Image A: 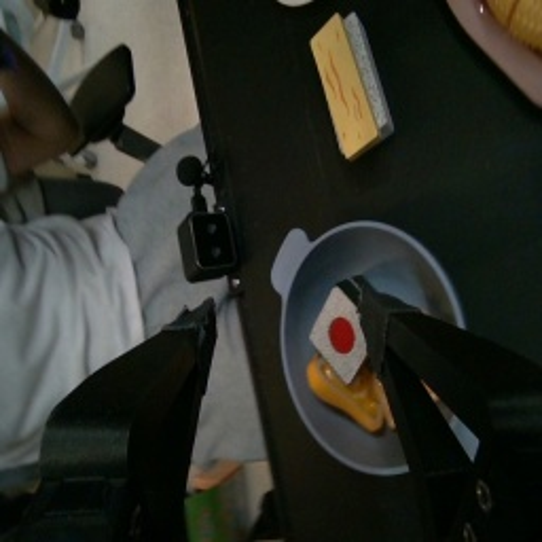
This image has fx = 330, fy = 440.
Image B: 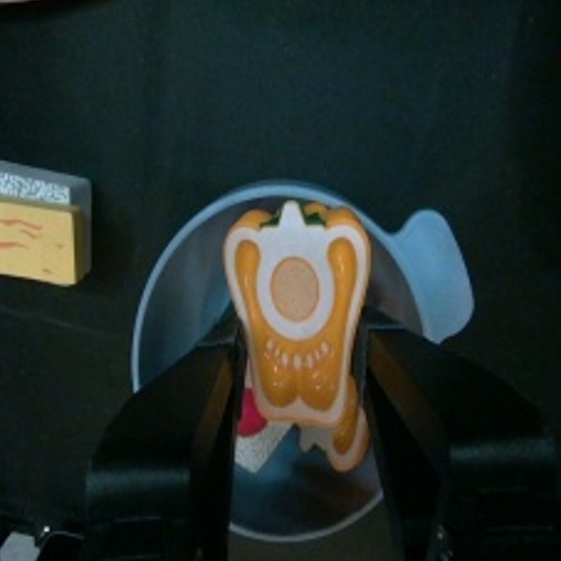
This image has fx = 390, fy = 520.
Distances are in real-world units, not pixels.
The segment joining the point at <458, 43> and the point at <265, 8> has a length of 7.9 cm.
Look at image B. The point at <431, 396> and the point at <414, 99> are 11.4 cm apart.
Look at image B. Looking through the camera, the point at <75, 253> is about 16.7 cm away.
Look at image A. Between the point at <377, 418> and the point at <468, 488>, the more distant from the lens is the point at <377, 418>.
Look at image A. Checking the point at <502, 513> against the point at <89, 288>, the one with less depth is the point at <502, 513>.
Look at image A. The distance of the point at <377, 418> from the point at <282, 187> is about 16.4 cm.
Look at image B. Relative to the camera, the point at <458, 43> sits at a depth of 15.7 cm.
